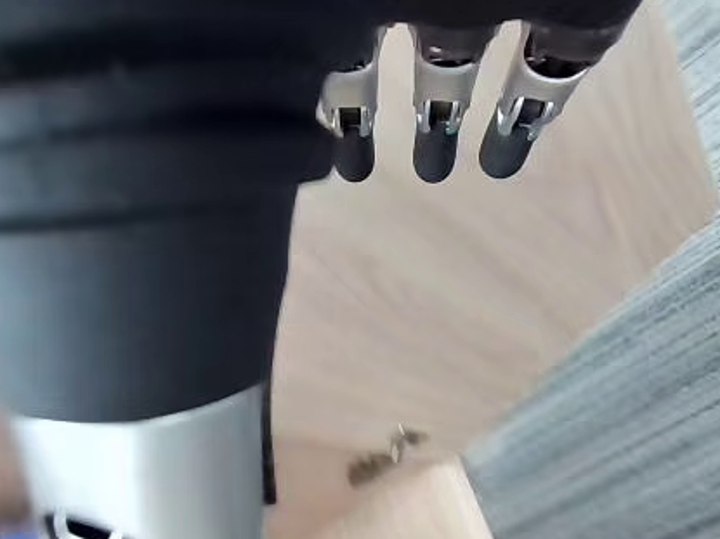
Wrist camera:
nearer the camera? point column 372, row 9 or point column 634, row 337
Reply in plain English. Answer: Between point column 372, row 9 and point column 634, row 337, the one closer to the camera is point column 372, row 9.
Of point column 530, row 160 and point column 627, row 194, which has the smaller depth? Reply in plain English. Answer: Of point column 530, row 160 and point column 627, row 194, the camera is closer to point column 530, row 160.
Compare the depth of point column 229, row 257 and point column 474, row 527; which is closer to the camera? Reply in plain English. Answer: In the depth comparison of point column 229, row 257 and point column 474, row 527, the closer one is point column 229, row 257.
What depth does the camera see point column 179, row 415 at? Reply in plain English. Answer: The distance from the camera to point column 179, row 415 is 0.065 meters.
